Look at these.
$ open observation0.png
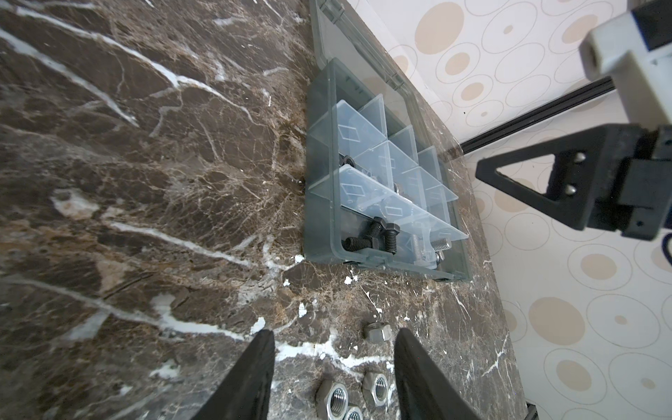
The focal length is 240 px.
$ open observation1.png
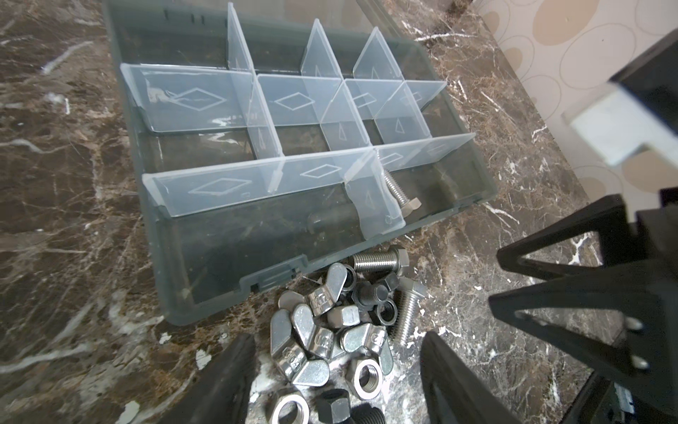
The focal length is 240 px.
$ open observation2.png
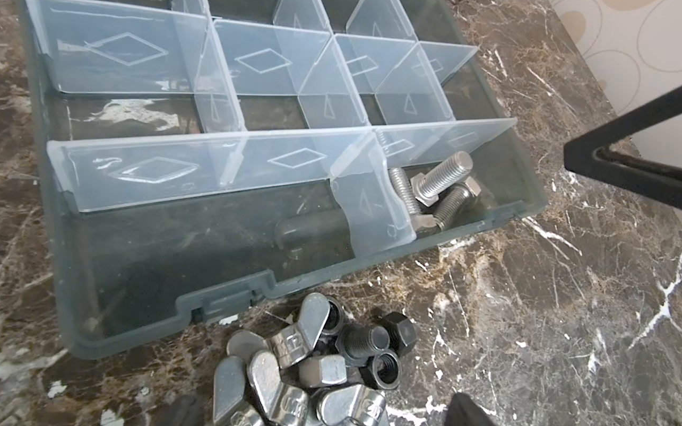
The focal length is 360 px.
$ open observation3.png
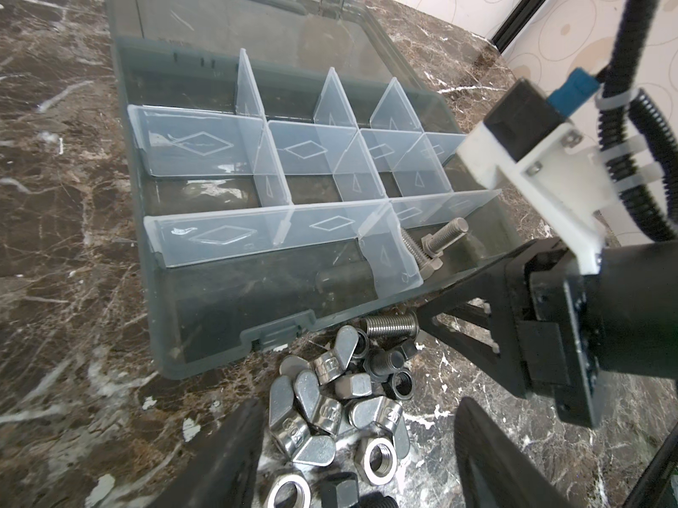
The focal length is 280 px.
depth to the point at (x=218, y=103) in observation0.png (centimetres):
19.2
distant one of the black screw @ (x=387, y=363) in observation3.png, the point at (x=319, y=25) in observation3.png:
point at (x=319, y=25) in observation3.png
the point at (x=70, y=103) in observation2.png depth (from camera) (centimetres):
18.0
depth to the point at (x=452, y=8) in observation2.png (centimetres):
43.1
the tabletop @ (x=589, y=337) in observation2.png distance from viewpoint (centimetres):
31.8
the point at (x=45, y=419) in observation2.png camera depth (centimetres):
13.4
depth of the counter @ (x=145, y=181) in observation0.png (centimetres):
14.2
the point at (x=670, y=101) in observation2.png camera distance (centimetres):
17.2
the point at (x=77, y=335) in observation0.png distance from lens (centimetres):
10.7
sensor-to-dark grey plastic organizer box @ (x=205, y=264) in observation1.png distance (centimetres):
16.3
